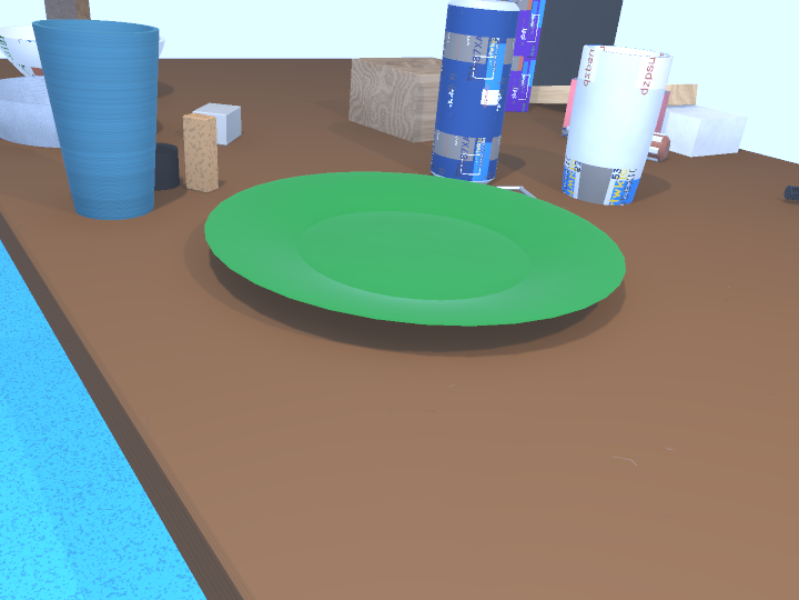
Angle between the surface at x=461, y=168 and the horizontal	90 degrees
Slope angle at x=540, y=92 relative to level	90 degrees
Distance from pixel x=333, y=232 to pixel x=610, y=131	22.9 cm
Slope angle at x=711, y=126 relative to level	90 degrees
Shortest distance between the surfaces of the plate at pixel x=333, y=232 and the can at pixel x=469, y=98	3.9 cm
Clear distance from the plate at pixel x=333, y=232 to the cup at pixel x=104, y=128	5.0 cm
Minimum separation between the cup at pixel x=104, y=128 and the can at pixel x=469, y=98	20.9 cm
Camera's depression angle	26 degrees
